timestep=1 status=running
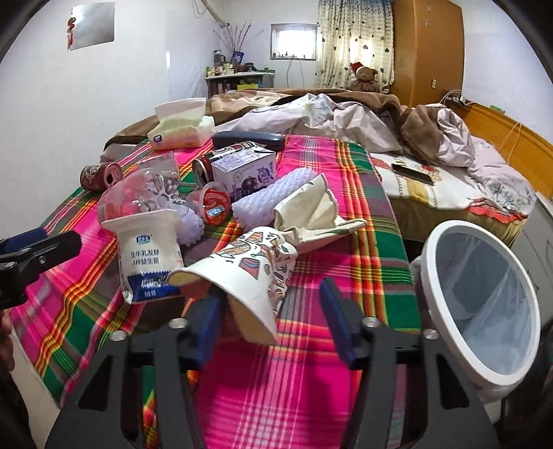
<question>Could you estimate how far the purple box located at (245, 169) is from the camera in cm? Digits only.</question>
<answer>22.3</answer>
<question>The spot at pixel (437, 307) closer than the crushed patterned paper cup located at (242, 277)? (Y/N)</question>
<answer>N</answer>
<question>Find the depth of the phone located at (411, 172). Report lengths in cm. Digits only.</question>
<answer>57.4</answer>
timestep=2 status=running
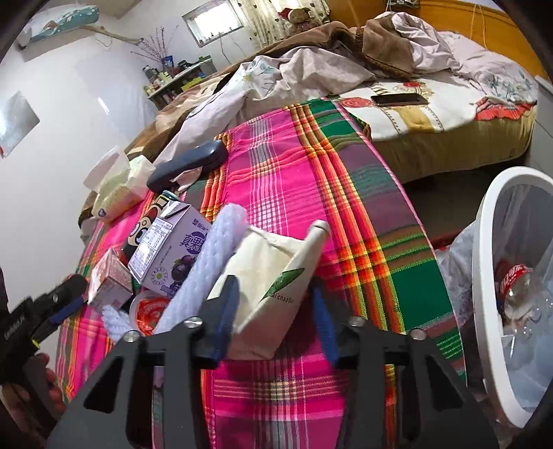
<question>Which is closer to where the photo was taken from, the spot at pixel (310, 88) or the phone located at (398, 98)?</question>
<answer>phone located at (398, 98)</answer>
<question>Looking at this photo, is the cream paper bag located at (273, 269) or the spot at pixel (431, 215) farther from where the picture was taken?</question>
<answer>spot at pixel (431, 215)</answer>
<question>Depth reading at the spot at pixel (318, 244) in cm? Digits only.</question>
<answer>10.6</answer>
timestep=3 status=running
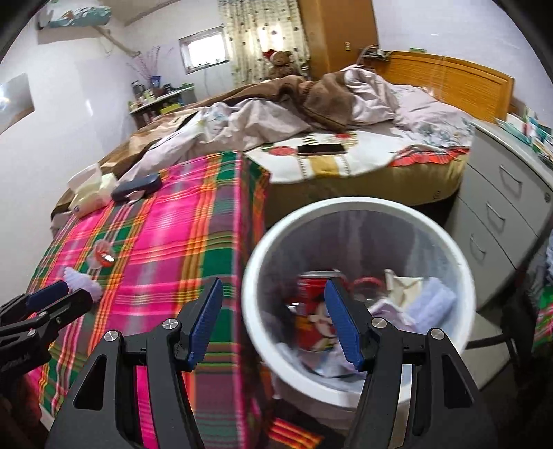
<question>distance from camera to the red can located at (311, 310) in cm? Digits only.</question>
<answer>19.6</answer>
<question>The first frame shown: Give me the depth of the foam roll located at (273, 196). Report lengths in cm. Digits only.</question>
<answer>19.8</answer>
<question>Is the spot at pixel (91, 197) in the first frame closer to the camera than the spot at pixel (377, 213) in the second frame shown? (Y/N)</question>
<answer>N</answer>
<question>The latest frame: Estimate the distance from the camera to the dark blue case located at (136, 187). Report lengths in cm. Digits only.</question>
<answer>37.1</answer>
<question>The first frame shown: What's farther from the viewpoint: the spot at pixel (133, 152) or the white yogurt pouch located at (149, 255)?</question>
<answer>spot at pixel (133, 152)</answer>
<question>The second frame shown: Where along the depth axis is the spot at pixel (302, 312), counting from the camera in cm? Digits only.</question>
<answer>12.3</answer>
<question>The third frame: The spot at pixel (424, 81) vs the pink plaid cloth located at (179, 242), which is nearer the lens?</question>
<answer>pink plaid cloth located at (179, 242)</answer>
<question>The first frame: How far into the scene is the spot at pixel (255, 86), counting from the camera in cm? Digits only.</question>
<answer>192.5</answer>
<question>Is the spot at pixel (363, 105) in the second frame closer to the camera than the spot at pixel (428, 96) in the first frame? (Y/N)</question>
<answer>Y</answer>
